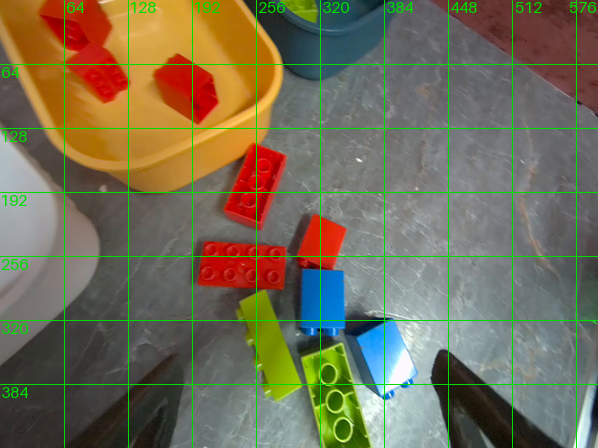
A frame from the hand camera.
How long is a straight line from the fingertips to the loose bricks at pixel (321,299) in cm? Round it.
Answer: 9 cm.
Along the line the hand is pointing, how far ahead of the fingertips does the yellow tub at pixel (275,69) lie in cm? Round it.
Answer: 16 cm.
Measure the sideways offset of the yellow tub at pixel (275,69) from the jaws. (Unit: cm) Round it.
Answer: Left by 2 cm.
